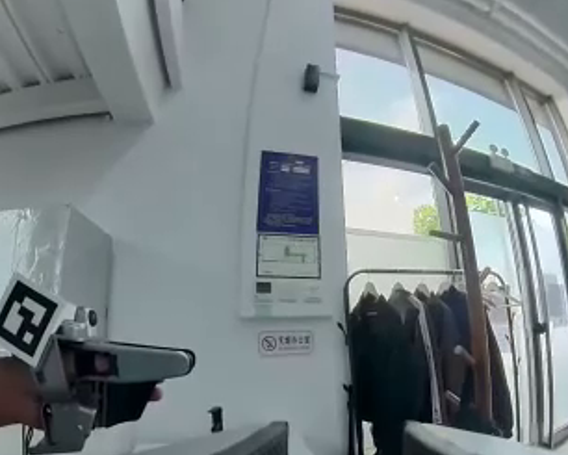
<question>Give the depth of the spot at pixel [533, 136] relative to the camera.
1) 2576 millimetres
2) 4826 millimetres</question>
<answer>1</answer>
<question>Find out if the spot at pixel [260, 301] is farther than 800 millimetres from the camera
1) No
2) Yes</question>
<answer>2</answer>
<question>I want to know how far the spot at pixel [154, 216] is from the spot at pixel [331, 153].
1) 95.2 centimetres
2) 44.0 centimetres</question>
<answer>1</answer>
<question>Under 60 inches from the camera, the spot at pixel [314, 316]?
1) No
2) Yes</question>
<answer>2</answer>
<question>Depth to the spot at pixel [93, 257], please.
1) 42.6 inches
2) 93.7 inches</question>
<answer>1</answer>
